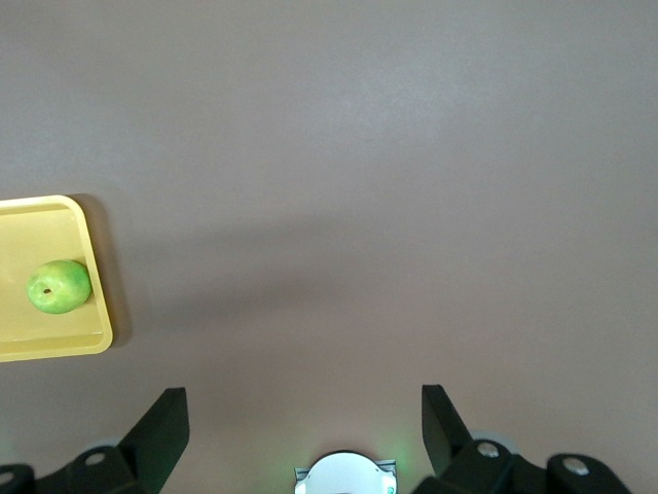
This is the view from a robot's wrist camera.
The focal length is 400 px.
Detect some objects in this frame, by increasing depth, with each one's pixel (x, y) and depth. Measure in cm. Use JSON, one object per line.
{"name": "green apple", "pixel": [57, 286], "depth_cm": 59.0}
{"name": "yellow tray", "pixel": [35, 232], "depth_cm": 63.3}

